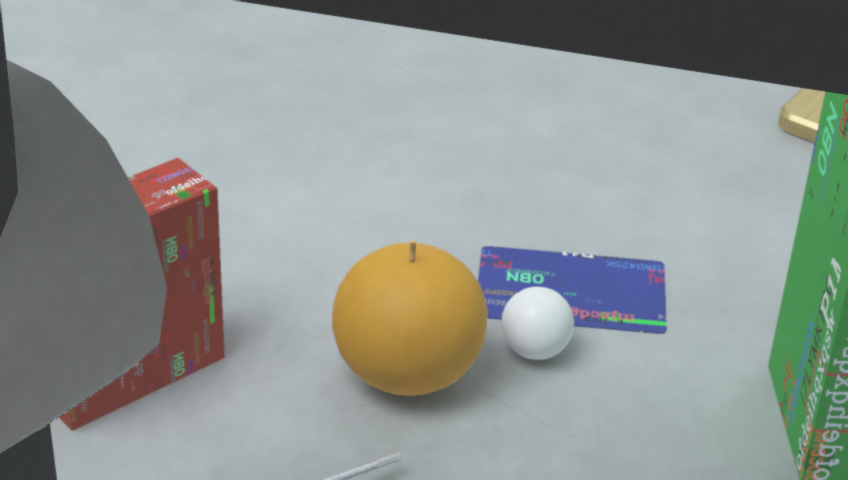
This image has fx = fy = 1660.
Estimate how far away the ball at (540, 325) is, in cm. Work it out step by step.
Physical span ~ 3.0 cm
Endpoints: (512, 297), (563, 348)
Span in the image = sqrt((563 - 512)**2 + (348 - 297)**2) = 72 px
Distance = focal length * physical span / span in the image = 1660 * 3.0 / 72 = 69.2 cm
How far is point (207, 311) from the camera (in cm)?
68.8
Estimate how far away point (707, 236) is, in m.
0.797
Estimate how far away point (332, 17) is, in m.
0.959
